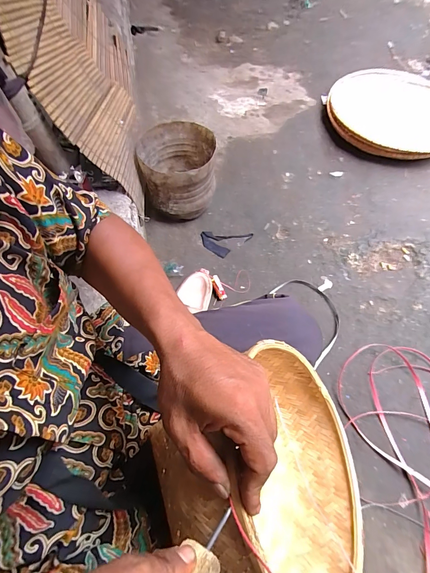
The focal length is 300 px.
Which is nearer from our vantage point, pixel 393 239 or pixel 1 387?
pixel 1 387

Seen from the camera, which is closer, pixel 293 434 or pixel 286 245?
pixel 293 434

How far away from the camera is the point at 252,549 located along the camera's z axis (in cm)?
22.2

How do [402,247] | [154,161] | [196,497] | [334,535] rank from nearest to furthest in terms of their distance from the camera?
[196,497], [334,535], [154,161], [402,247]

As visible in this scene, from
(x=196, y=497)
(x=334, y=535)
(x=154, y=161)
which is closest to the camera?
(x=196, y=497)

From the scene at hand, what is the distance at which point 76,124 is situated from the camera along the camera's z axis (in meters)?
0.676

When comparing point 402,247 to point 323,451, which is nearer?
point 323,451

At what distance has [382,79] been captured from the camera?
1.297 metres

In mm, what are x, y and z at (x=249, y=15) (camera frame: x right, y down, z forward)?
(180, -1413, 1571)

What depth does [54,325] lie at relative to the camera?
0.267 metres

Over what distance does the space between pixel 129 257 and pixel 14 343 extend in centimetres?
14.1

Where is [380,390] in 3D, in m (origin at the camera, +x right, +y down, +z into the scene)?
(0.456, 0.286, 0.832)

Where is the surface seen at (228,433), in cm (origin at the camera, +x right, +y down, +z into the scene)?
(1.0, 10.8, 21.8)

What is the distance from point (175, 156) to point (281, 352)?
0.839 m

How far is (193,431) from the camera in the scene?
0.767ft

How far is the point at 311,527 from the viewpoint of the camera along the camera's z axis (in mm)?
394

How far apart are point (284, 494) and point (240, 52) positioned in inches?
68.87

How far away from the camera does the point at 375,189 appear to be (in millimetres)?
1175

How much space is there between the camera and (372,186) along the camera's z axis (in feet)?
3.871

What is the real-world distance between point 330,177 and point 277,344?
1045 millimetres

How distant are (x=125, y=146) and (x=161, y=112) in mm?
512

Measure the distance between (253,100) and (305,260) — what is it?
2.620 feet

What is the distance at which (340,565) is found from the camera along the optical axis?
34.1 cm
